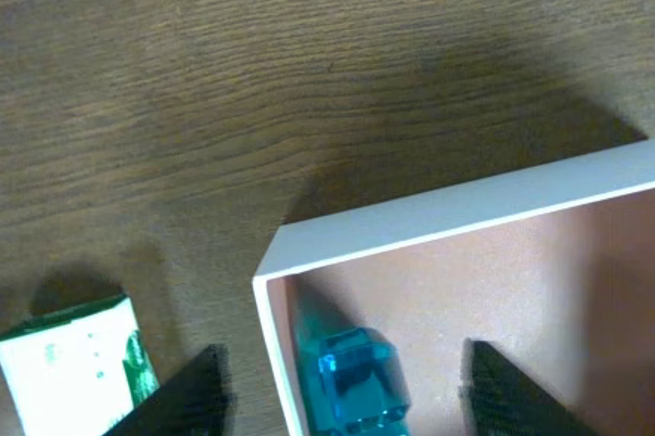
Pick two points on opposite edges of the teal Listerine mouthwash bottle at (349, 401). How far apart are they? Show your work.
True span ≈ 3.4 cm
Endpoints: (311, 408), (405, 392)
Span in pixels = sqrt((405 - 311)^2 + (408 - 392)^2) = 95 px
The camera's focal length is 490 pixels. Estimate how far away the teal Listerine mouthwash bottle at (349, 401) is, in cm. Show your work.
Distance from the camera = focal length * true span / span in pixels = 490 * 3.4 / 95 = 17.5 cm
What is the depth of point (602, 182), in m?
0.159
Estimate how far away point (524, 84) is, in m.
0.235
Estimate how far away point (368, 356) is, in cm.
17.5
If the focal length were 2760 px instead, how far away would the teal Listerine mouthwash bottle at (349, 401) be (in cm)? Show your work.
Distance from the camera = focal length * true span / span in pixels = 2760 * 3.4 / 95 = 98.8 cm
